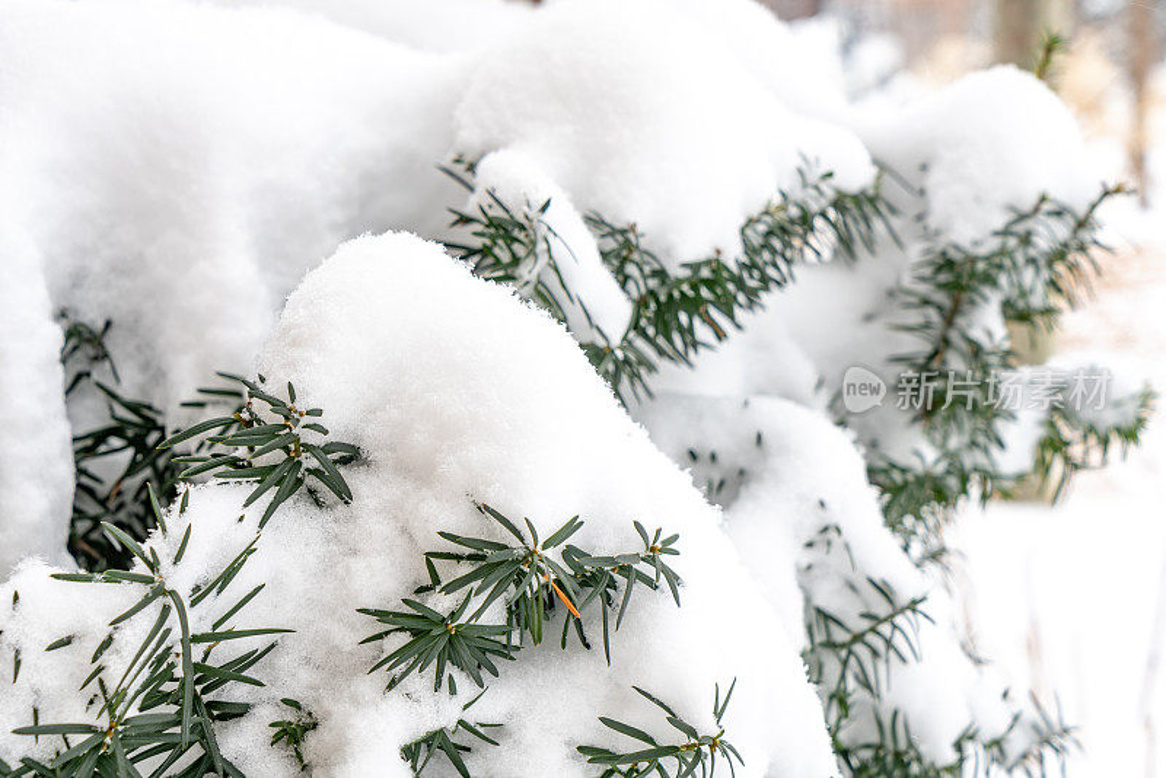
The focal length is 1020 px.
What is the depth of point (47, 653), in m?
0.308
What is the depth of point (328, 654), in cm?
31.9
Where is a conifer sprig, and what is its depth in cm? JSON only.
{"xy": [666, 287], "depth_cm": 43.6}
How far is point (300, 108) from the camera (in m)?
0.461
